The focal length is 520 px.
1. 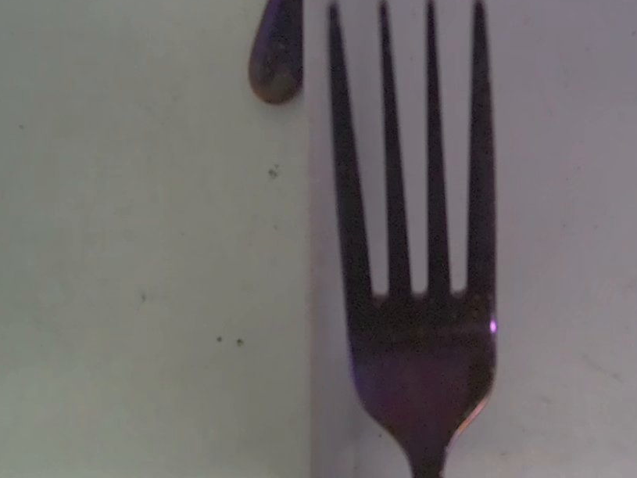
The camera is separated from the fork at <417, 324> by 0.08 m.
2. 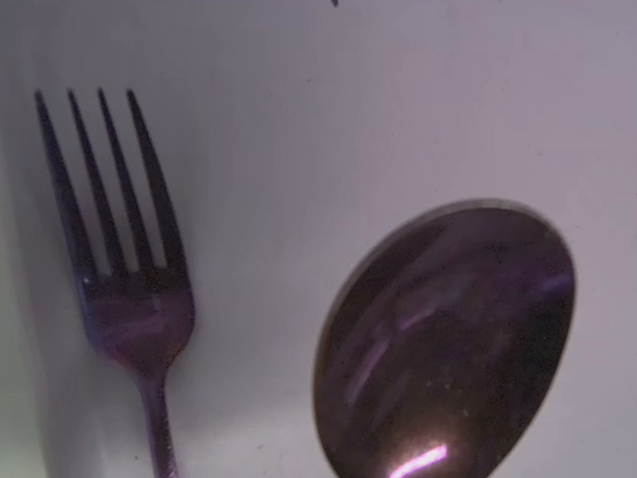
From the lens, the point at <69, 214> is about 0.13 m away.
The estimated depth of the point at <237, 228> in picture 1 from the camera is 0.12 m.
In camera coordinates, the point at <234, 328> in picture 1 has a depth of 0.12 m.
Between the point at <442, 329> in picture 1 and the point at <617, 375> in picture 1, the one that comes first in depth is the point at <442, 329> in picture 1.
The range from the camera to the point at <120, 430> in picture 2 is 0.14 m.
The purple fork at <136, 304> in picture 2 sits 0.13 m from the camera.
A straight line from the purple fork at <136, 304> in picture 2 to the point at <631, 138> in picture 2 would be 0.16 m long.
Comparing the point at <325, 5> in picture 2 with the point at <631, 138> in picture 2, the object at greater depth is the point at <631, 138> in picture 2.
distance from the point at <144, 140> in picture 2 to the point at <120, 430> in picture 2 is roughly 0.07 m
